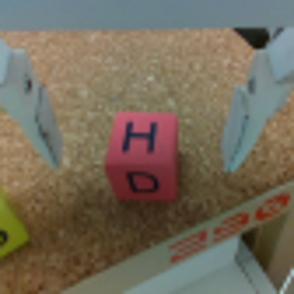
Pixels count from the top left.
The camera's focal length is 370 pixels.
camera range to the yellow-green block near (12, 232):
7 in.
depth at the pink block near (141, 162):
7 in.
